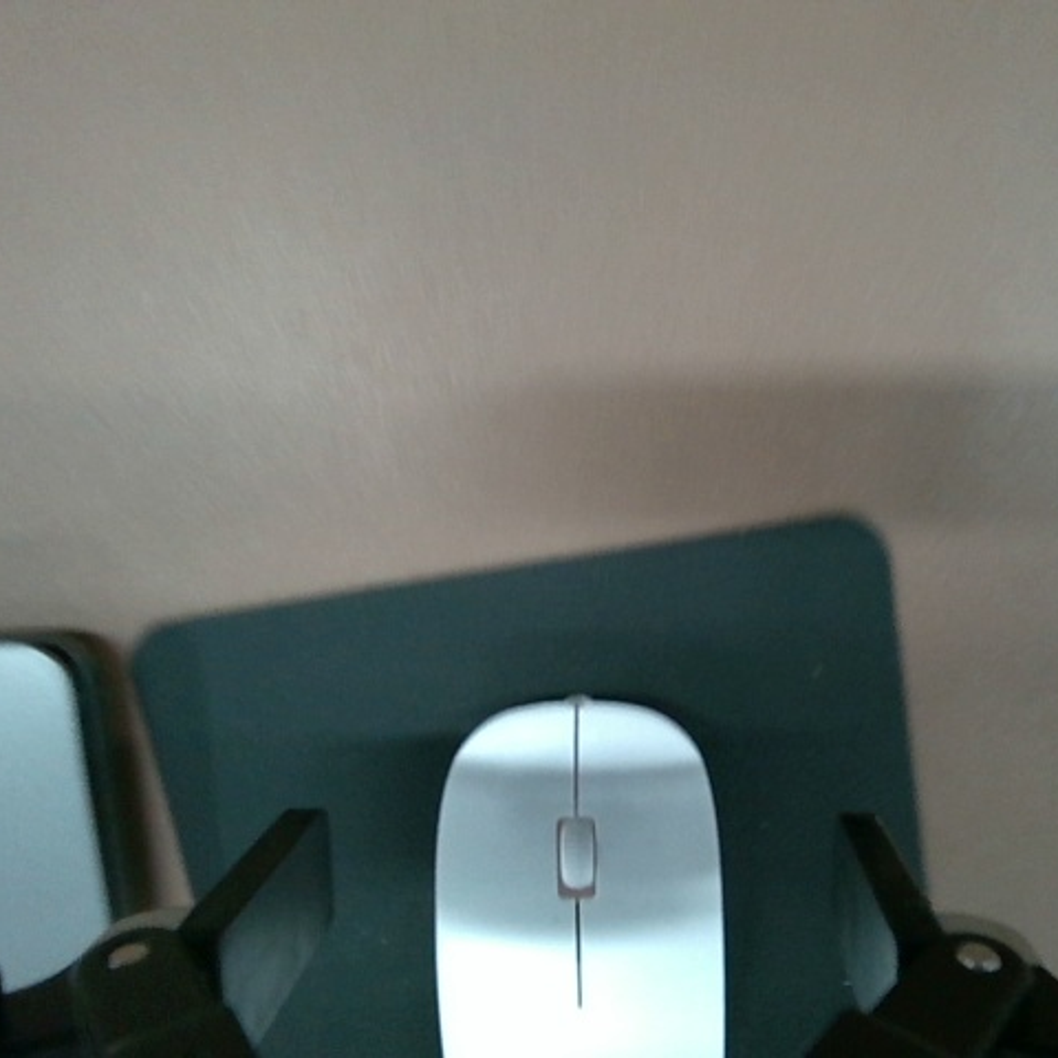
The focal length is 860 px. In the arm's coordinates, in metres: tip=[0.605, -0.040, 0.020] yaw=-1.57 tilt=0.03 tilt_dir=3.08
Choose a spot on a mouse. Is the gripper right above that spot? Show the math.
Mouse: at (578, 871)
Spot straight below the gripper: (582, 857)
Error right in the image ≈ -0.001 m
Error up in the image ≈ -0.003 m
Image right, in the arm's axes = (cos(yaw), sin(yaw)) = (cos(-1.57), sin(-1.57)) = (0.001, -1.000)
Image up, in the arm's axes = (-sin(yaw), cos(yaw)) = (1.000, 0.001)
Move = error right × image right + error up × image up = -0.001 × (0.001, -1.000) + (-0.003) × (1.000, 0.001) = (-0.003, 0.001) m
Goal = tip + move = (0.605, -0.040) + (-0.003, 0.001) = (0.602, -0.039) m
Length of the move = √((-0.003)² + 0.001²) = 0.003 m
Lined up (within 0.02 m)? 0.003 < 0.02, so yes
